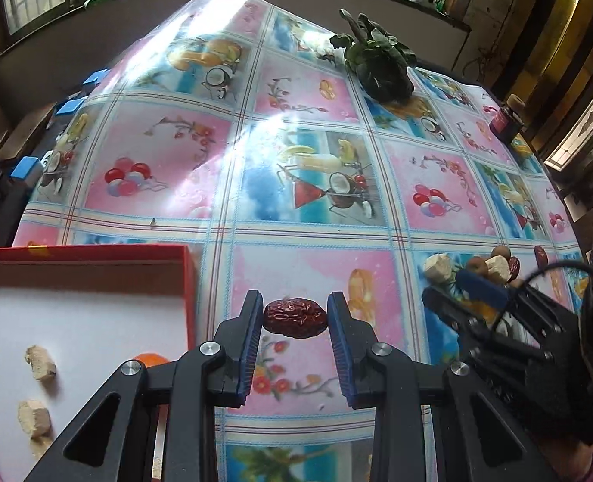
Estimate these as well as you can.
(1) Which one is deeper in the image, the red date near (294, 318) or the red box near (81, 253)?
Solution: red box
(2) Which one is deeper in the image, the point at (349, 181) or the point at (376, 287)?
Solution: point at (349, 181)
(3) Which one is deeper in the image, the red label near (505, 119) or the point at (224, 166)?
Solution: red label near (505, 119)
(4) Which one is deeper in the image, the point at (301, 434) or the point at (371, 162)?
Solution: point at (371, 162)
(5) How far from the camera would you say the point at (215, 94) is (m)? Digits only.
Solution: 0.260
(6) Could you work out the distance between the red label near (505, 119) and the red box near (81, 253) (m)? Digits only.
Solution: 0.621
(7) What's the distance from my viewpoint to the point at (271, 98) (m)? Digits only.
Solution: 0.294
